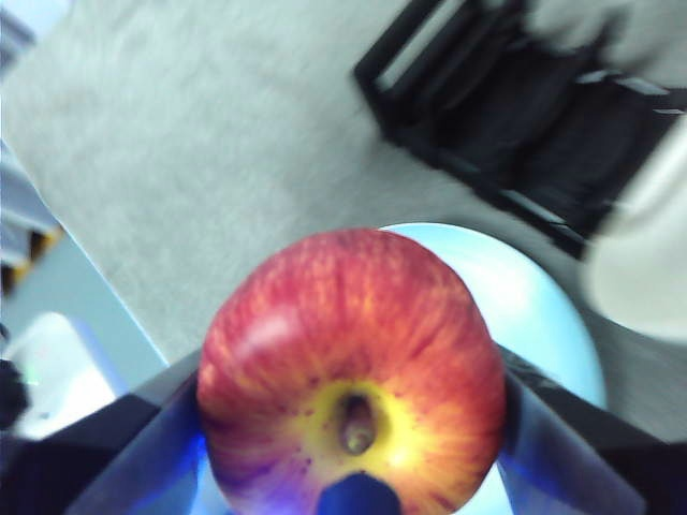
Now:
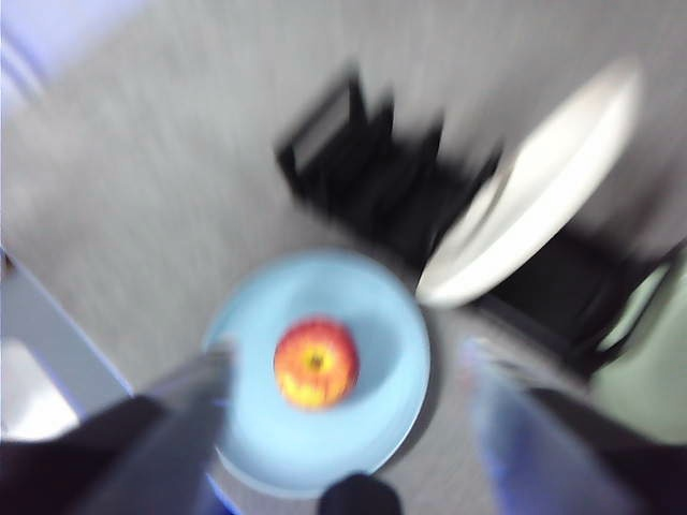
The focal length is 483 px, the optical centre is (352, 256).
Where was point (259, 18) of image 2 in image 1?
out of view
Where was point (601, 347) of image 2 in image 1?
out of view
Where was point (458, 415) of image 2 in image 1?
hidden
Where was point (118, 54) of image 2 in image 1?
out of view
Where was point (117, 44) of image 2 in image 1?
out of view
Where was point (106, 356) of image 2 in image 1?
[151, 339]
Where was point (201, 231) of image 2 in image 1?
[259, 178]
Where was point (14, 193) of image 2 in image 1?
[49, 130]
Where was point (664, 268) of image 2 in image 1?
out of view
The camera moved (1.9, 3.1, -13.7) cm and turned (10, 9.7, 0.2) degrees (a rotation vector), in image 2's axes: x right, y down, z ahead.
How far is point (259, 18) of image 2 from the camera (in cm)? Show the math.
Match in image 1: out of view, so can't triangulate
Depth ~ 65.3 cm
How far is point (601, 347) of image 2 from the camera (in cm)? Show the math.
Match in image 1: out of view, so can't triangulate
Depth ~ 37.4 cm
